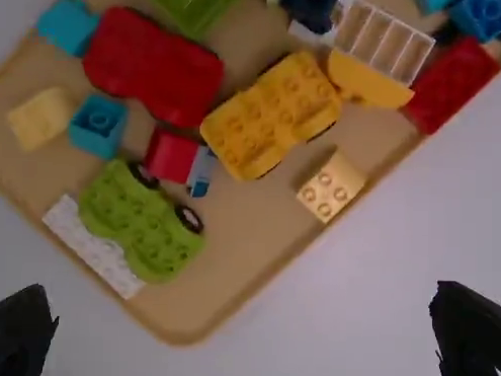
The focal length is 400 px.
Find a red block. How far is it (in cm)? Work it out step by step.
Pixel: (452, 83)
Edges: (429, 65), (465, 103)
Span in pixels = √((465 − 429)² + (103 − 65)²) = 52 px
True span ≈ 3.8 cm
Depth = focal length × true span ÷ span in pixels = 400 × 3.8 ÷ 52 = 29.2 cm
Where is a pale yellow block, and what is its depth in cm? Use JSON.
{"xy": [331, 186], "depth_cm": 29.2}
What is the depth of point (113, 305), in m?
0.34
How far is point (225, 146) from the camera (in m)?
0.28
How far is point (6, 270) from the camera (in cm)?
34.0
